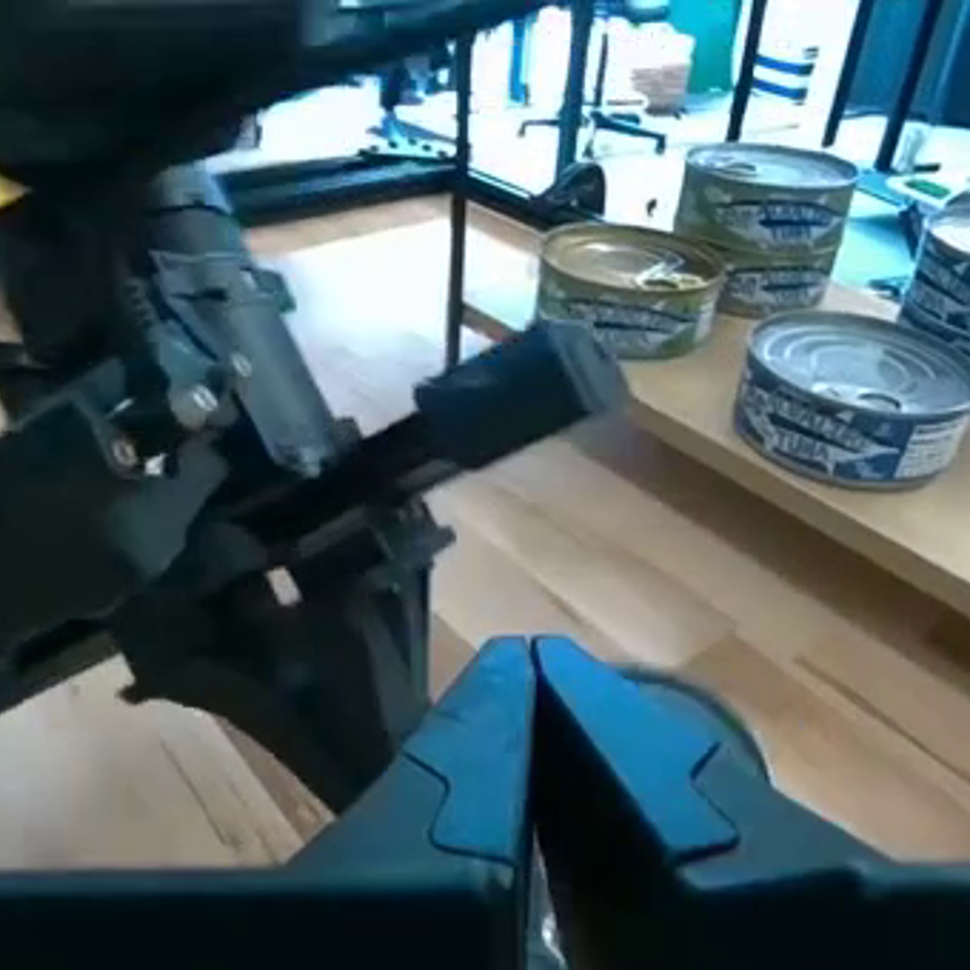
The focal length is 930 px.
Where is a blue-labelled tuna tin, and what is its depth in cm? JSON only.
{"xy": [863, 389], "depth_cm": 33.5}
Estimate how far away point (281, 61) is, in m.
0.15
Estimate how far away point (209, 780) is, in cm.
27.1
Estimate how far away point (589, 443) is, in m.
0.44
